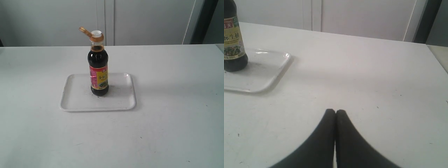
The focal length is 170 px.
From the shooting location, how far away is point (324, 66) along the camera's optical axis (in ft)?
1.599

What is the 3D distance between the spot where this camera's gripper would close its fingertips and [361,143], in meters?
0.045

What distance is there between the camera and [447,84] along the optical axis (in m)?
0.461

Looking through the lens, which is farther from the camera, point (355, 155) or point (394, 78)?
point (394, 78)

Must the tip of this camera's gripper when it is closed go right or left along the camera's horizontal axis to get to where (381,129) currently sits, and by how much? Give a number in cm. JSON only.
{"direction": "right", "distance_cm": 8.5}

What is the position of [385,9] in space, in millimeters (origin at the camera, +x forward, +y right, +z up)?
(987, 283, 382)

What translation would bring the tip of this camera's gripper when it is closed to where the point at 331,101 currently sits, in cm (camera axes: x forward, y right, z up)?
(25.0, -0.9, -2.1)

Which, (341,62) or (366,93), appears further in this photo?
(341,62)

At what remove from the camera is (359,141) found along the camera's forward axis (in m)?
0.078

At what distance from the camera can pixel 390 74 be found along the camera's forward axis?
47.7cm

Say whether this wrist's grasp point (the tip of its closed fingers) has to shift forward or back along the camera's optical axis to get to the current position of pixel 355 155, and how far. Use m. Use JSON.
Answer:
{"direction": "back", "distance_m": 0.054}

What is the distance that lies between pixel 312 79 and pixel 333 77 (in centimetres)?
5.4

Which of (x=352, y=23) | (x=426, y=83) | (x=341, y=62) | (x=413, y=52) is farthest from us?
(x=352, y=23)

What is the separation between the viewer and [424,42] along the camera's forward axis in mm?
1010

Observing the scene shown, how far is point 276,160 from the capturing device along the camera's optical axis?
257 millimetres

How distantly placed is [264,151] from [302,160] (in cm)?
24.2

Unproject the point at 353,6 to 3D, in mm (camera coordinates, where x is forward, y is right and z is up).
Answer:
(1008, 103, 410)

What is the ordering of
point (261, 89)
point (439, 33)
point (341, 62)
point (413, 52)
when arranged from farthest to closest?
point (439, 33) > point (413, 52) > point (341, 62) > point (261, 89)

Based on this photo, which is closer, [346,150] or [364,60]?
[346,150]

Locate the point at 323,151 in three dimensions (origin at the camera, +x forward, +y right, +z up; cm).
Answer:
(6.8, -0.5, -3.0)

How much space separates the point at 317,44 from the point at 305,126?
1.179 ft

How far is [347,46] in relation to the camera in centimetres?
61.0

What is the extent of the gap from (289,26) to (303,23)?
0.106 meters

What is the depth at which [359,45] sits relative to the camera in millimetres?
623

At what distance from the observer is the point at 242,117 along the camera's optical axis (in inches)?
12.50

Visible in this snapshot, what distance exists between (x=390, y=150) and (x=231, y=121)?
0.909 ft

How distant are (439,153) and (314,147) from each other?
0.297 m
